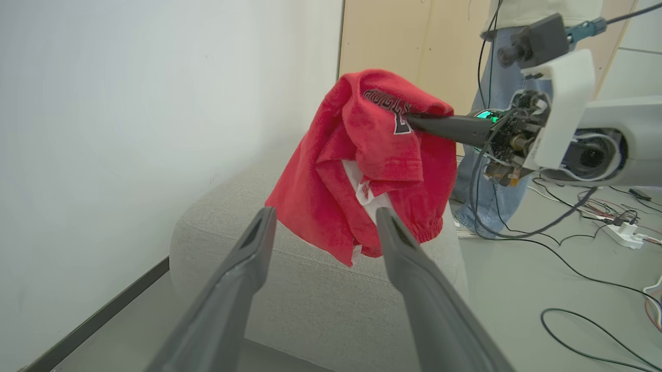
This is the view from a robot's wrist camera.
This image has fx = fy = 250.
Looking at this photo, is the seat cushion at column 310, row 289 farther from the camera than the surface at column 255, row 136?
No
